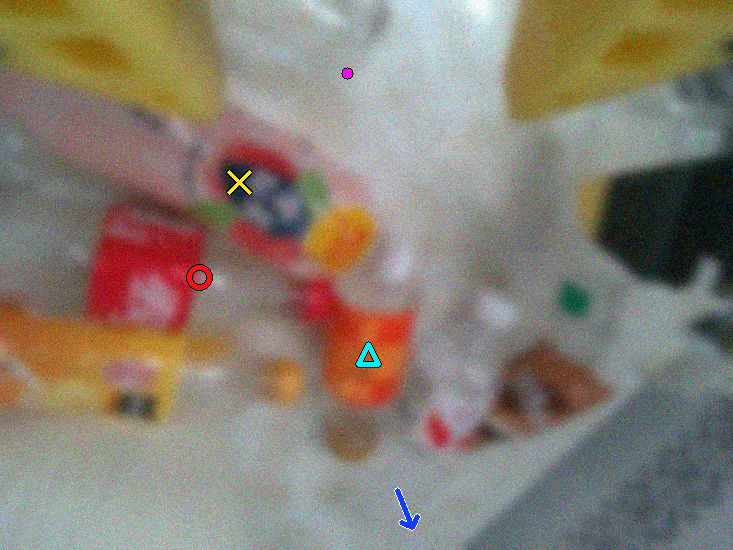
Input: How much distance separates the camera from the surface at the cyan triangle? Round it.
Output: 11in
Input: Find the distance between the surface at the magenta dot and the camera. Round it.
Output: 10in
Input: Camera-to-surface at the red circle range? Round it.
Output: 9in
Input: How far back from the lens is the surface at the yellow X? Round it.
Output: 8in
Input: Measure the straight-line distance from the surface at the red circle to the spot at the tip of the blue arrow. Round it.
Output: 16in
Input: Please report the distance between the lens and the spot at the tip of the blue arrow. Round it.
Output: 19in
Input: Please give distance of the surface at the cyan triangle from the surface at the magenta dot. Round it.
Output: 7in
